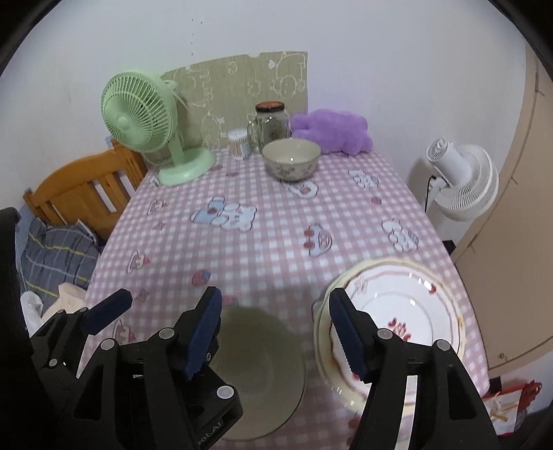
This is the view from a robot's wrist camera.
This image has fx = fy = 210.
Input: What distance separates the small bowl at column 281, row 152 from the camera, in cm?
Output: 45.5
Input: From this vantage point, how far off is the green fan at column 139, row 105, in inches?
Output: 11.3
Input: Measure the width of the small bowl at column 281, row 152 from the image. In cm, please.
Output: 10.3
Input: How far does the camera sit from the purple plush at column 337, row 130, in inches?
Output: 19.1
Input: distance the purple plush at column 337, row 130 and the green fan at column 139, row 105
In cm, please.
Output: 46.6
